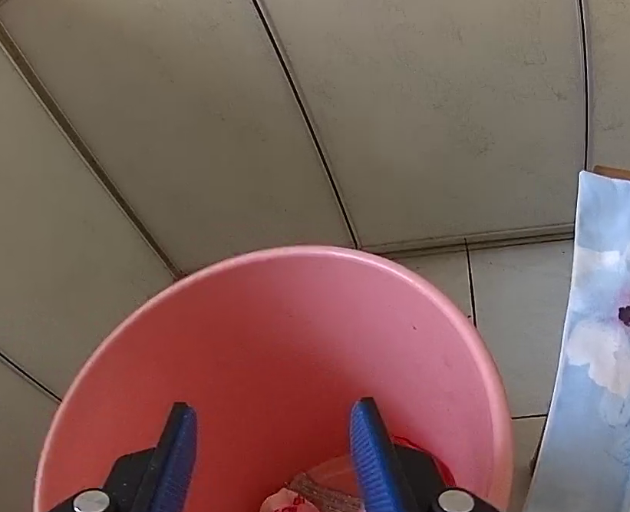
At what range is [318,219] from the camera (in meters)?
0.789

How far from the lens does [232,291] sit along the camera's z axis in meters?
0.262

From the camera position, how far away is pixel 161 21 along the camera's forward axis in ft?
1.792

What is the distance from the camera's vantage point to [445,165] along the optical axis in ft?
2.209

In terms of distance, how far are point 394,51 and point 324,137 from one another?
0.553ft

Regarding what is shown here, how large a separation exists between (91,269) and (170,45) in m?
0.380

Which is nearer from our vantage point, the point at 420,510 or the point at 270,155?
the point at 420,510

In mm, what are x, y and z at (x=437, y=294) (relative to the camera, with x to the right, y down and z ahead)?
(52, 16, 197)

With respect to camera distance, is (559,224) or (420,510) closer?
(420,510)

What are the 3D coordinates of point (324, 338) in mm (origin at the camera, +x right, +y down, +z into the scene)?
(6, 48, 275)

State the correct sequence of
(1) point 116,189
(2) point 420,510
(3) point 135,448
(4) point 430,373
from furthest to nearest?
(1) point 116,189 > (3) point 135,448 > (4) point 430,373 > (2) point 420,510

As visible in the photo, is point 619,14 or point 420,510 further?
point 619,14

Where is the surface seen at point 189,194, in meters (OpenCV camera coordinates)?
(-0.212, -0.106, 0.779)

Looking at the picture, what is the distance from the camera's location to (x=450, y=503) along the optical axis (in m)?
0.076

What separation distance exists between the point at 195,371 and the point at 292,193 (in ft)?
1.664

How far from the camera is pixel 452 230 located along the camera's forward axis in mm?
769

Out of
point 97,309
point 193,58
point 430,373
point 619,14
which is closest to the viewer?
point 430,373

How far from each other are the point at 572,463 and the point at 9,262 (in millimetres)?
665

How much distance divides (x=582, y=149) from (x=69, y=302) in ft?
2.652

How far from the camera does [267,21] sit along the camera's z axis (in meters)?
0.541

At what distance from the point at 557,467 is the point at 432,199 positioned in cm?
61.8

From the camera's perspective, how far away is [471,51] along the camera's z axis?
1.754ft

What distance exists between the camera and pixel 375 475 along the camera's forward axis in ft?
0.299
